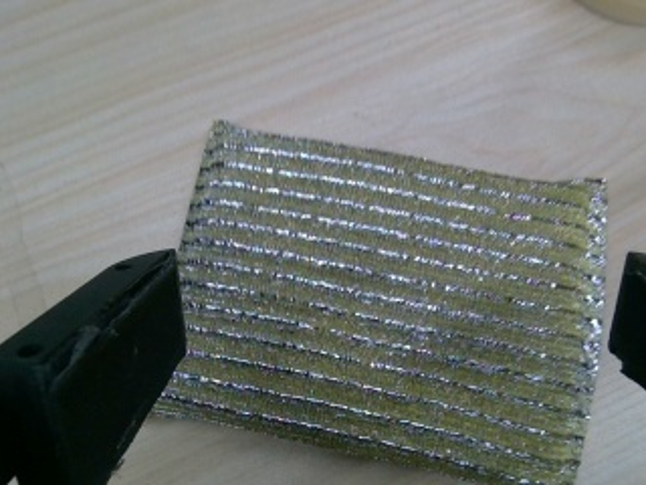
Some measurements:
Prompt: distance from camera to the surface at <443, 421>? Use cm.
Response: 12.1 centimetres

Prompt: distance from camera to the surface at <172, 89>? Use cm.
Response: 16.7 centimetres

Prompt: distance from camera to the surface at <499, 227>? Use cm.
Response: 13.4 centimetres

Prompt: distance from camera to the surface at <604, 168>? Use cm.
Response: 14.0 centimetres

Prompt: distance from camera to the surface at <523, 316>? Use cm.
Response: 12.5 centimetres

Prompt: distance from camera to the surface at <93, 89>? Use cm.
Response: 17.0 centimetres

